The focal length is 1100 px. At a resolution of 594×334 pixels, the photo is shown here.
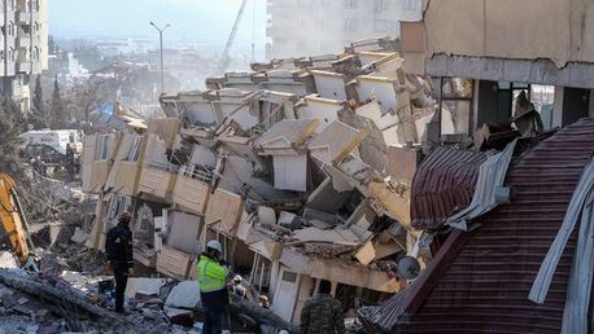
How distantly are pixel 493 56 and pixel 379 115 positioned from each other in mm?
8188

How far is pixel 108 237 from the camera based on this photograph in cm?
1207

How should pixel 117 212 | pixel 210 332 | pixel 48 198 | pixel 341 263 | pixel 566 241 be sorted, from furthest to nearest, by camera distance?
pixel 48 198 → pixel 117 212 → pixel 341 263 → pixel 210 332 → pixel 566 241

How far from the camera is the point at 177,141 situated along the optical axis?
22.0 meters

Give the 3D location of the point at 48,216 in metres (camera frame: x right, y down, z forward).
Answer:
(-6.64, 1.33, 29.45)

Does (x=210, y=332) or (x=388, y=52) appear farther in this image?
(x=388, y=52)

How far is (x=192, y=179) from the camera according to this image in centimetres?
2022

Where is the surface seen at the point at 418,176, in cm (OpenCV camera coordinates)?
(126, 10, 1133)

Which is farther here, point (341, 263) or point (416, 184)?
point (341, 263)

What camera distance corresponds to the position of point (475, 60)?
11.7 meters

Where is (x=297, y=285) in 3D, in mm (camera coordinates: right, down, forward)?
(11, 1860, 17188)

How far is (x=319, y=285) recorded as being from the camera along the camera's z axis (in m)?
17.1

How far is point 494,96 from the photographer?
41.7 ft

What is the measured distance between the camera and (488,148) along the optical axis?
1102cm

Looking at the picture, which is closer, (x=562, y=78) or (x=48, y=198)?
(x=562, y=78)

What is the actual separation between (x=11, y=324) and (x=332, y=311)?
3.35 metres

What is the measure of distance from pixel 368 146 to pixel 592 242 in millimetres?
9725

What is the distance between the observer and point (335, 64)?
23.8 m

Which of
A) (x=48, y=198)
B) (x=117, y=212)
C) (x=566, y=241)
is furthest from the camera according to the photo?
(x=48, y=198)

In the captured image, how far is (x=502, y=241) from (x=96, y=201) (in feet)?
60.4

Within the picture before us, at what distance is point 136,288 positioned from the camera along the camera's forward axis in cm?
1707

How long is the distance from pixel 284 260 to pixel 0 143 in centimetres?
2316

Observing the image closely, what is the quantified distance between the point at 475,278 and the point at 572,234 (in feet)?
3.72
